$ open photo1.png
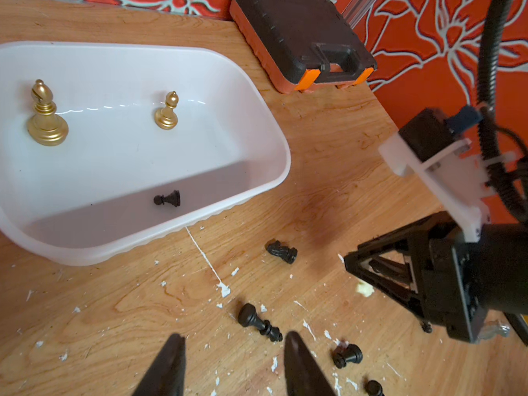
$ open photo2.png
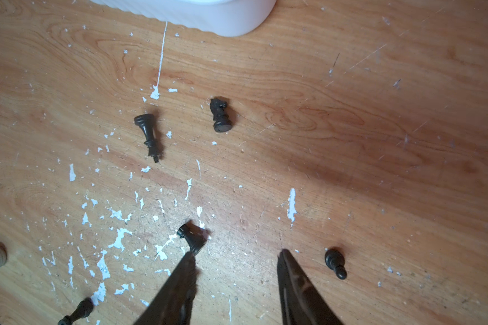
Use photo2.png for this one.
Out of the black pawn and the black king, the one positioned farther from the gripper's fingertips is the black king.
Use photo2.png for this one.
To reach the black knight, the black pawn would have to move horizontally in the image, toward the left.
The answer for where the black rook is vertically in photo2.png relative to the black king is down.
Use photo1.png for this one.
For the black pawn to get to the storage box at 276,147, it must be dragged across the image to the right.
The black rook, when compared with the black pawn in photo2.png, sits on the left.
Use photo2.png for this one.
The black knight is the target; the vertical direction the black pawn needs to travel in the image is up.
